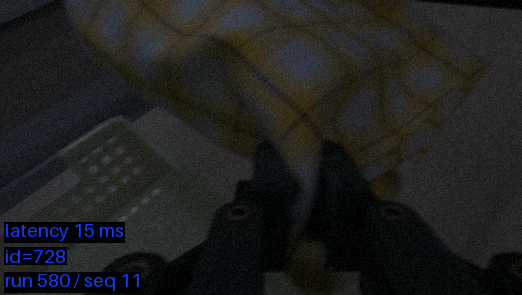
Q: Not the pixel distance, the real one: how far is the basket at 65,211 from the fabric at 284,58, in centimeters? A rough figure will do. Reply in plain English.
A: I'd say 30 cm.
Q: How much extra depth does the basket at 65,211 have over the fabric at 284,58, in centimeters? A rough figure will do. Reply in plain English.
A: Depth difference is 21 cm.
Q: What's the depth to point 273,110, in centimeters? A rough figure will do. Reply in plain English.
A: Around 8 cm.
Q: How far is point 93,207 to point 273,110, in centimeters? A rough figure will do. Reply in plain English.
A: Just about 30 cm.
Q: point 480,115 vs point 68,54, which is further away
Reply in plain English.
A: Looks like point 68,54.
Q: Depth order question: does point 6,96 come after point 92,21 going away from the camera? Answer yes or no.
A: yes
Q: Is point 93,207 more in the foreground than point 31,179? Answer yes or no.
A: no
